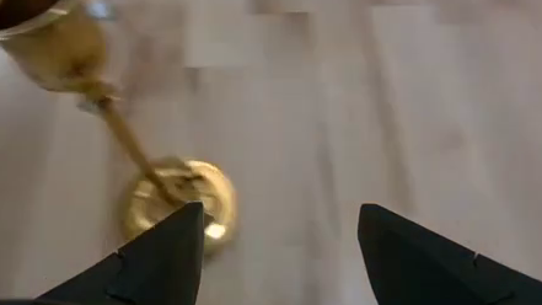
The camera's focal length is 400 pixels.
Tell me how far into the scene the surface at column 290, row 292 sits, measured from the camera. Answer: 20.7 centimeters
Depth ordering question: the surface at column 212, row 17 in front of the surface at column 492, row 220 relative to the camera? Answer: no
camera to the surface at column 79, row 229 distance pls Answer: 22.1 centimeters
Camera-to-surface at column 19, row 83 range? Answer: 26.6 centimeters
Camera-to-surface at column 108, row 223 range? Answer: 22.3 centimeters
Distance of the surface at column 73, row 272 from the lens? Answer: 21.1 centimeters
Measure the surface at column 73, row 272 to the surface at column 108, row 223, straight line. Answer: 3.2 centimeters
